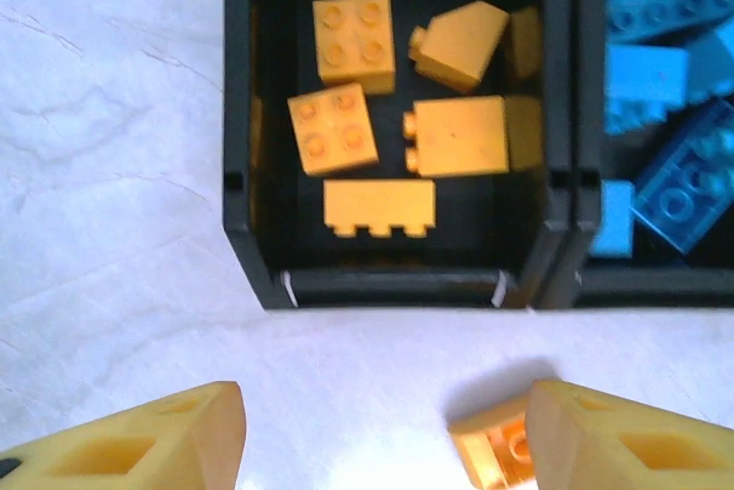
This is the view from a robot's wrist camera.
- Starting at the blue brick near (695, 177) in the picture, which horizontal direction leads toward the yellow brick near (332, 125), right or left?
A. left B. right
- A.
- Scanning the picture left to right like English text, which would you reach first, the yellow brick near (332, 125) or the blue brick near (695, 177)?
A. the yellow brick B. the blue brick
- A.
